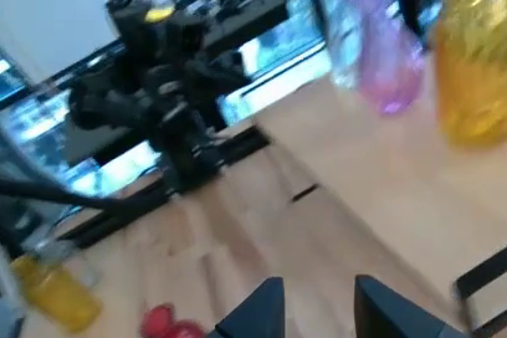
- Which one is the hand closer to, the pink vase or the yellow bottle near 485,106?
- The yellow bottle
